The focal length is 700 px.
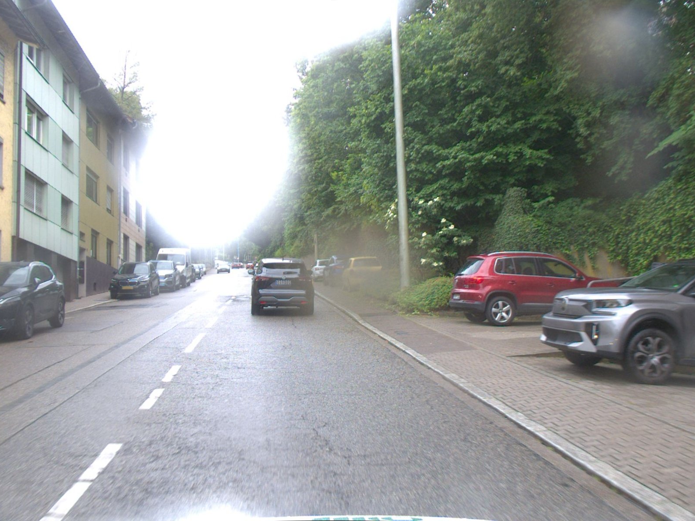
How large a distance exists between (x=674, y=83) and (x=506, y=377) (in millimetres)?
12257

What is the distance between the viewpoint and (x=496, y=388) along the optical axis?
8.59 meters

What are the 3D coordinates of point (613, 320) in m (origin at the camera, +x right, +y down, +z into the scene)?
(3.30, 0.70, 8.78)

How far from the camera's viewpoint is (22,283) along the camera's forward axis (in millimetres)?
14459

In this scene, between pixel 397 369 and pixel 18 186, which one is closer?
pixel 397 369

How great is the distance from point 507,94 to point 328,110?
20497mm

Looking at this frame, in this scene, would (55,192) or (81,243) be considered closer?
(55,192)

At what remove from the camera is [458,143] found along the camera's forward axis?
21.5m

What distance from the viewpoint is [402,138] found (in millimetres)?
21404

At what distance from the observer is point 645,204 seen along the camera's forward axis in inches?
747

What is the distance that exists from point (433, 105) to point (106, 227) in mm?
21089

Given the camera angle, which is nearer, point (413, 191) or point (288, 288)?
point (288, 288)

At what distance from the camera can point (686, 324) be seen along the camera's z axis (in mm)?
8717

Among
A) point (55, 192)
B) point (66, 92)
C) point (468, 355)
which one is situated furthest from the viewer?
point (66, 92)

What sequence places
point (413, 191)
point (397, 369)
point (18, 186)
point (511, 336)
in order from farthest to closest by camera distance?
point (18, 186) → point (413, 191) → point (511, 336) → point (397, 369)

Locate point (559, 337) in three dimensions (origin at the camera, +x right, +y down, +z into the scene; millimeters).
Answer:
(2827, 976, 9449)

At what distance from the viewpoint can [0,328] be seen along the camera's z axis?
14158mm

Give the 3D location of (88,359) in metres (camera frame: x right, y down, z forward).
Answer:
(-4.17, 1.53, 11.22)

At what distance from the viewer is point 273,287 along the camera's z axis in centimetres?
1942

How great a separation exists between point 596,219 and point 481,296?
5970 mm

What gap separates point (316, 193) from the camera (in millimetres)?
52116

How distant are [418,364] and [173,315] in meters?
11.5

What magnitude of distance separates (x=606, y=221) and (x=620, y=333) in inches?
489
